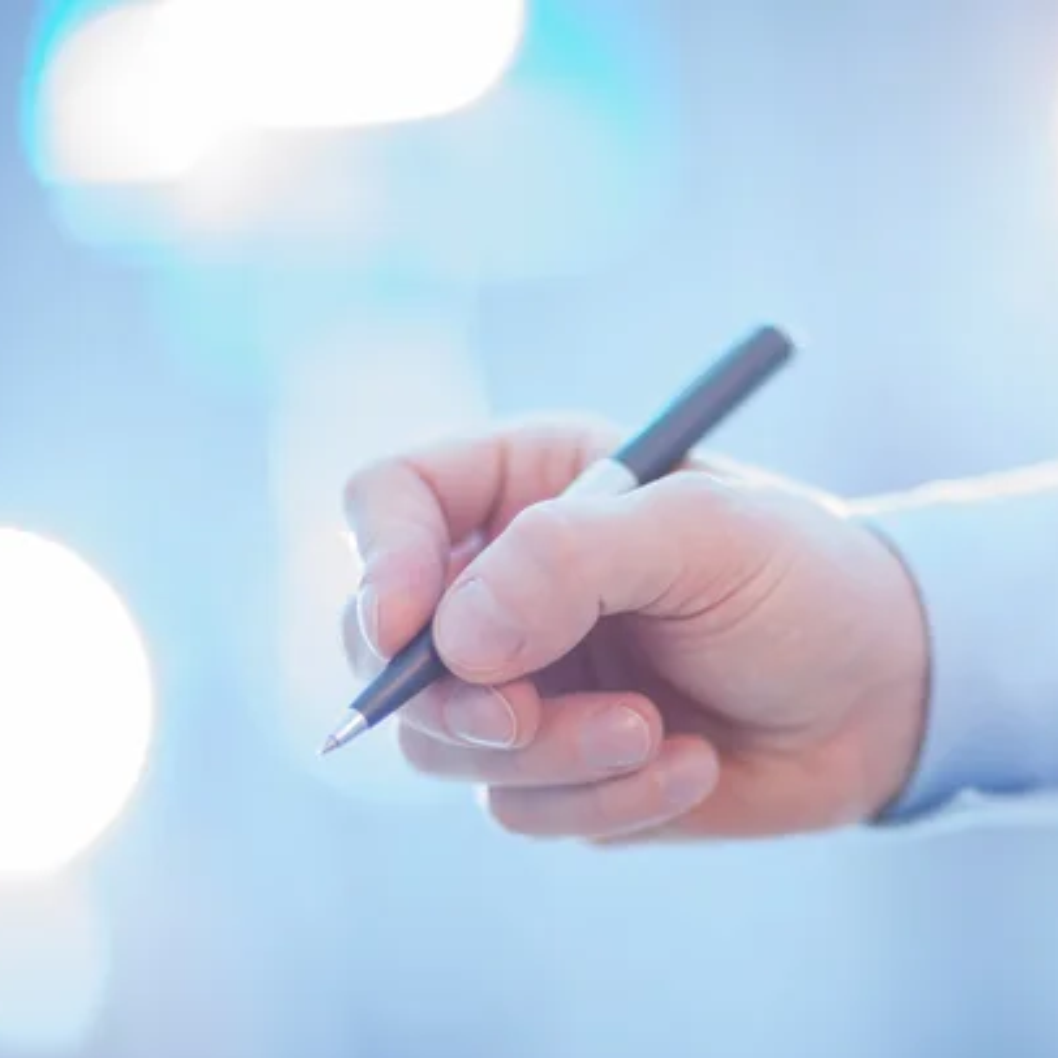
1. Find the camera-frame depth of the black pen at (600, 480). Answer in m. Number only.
0.39
